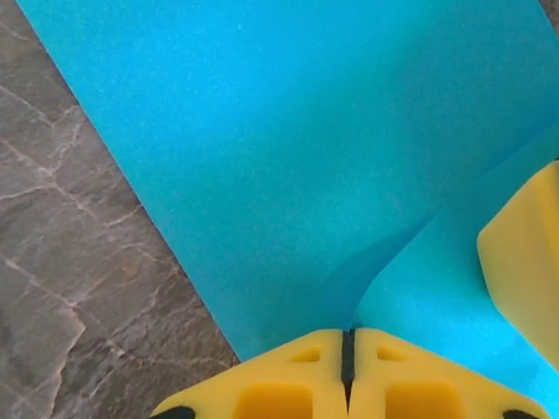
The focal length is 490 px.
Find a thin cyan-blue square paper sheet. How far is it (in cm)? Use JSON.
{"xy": [318, 67], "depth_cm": 9.7}
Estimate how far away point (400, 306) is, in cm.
9.8
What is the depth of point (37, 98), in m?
0.086
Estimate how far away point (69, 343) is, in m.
0.085
